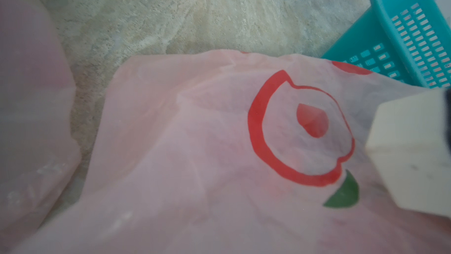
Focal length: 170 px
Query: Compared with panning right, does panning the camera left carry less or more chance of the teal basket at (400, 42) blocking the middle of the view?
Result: Less.
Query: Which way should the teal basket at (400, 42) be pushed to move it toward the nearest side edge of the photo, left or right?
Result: Right.
